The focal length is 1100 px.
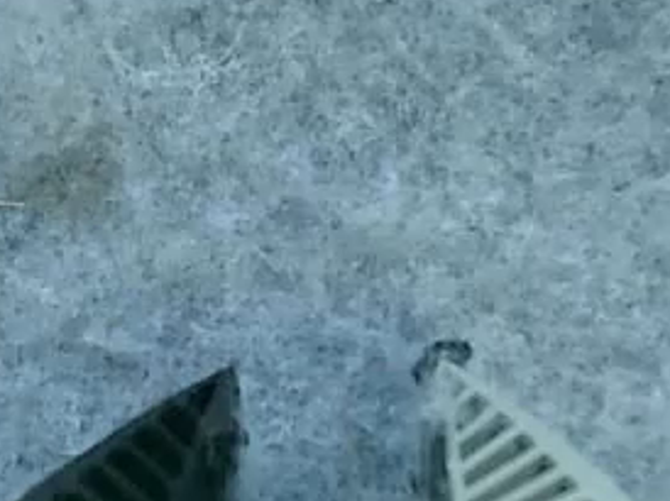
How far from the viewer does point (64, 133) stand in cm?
13.9

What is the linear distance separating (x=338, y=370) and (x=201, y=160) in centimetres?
3.1

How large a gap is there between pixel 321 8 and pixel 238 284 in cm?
3.5

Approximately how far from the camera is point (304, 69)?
0.135m

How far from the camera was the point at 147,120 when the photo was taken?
0.137 meters

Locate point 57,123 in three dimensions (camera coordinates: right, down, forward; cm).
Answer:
(-3.5, -1.6, 13.9)

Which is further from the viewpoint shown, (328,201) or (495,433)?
(328,201)

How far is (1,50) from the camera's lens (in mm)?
141

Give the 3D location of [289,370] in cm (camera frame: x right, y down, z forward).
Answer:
(-0.5, 1.4, 13.3)

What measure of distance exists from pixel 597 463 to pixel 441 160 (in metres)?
0.039

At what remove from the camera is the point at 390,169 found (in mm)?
133

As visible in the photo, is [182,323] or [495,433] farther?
[182,323]

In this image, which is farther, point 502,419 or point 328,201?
point 328,201

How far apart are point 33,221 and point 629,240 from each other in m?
0.073

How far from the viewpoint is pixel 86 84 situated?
139mm

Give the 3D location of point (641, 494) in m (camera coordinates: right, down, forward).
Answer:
(0.034, 0.027, 0.126)

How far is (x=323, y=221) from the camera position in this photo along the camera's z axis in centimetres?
13.3

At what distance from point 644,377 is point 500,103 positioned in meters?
0.035

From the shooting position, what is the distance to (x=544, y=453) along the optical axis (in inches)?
4.16

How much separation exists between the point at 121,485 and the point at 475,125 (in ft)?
0.191

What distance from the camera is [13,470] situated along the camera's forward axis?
137mm
